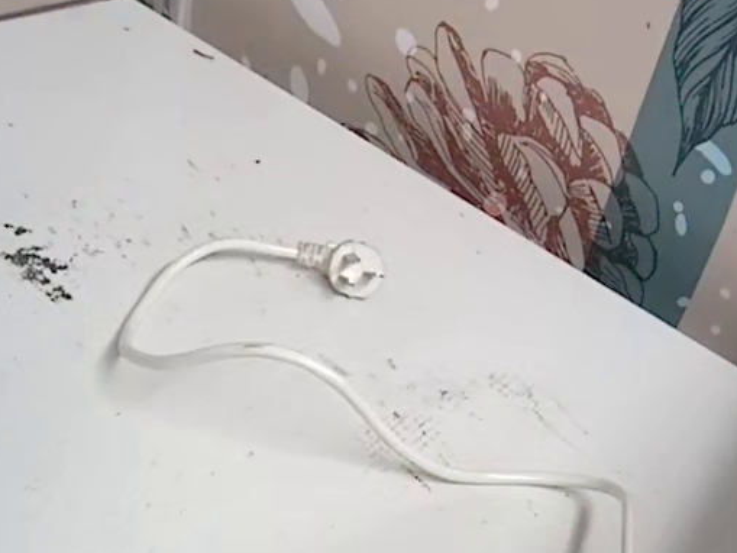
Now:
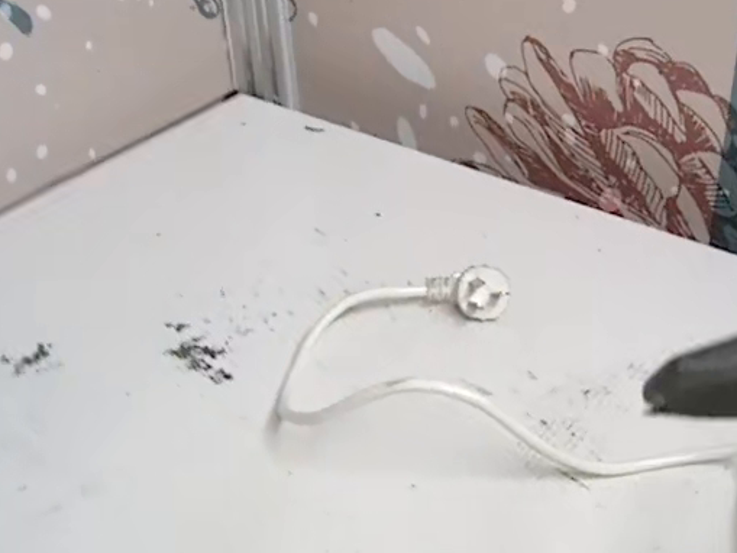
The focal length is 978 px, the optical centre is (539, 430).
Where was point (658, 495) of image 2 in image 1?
[498, 510]
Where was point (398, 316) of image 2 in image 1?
[263, 273]
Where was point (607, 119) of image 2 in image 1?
[508, 124]
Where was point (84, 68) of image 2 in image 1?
out of view
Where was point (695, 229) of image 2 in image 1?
[572, 253]
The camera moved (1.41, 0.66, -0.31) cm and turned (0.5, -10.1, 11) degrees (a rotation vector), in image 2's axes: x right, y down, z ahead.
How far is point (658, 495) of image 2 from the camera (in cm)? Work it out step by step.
Same point in image 1: (498, 510)
Lens distortion: small
Corrected for the turn = (498, 510) rotated by (-0.5, 10.1, -11) degrees = (687, 509)
Parallax in x = 687 - 658 = 29 px
Pixels from centre = 687 - 539 = 148 px
Depth = (focal length * move right - pixels from centre * move ahead) / parallax = (978 * 1.41 - 148 * (-0.31)) / 29 = (1378.98 - (-45.88)) / 29 = 1424.86 / 29 = 49.1 cm
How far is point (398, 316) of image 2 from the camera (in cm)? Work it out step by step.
Same point in image 1: (263, 273)
Lens distortion: small, but non-square pixels can throw off triangulation
Depth: about 60.4 cm
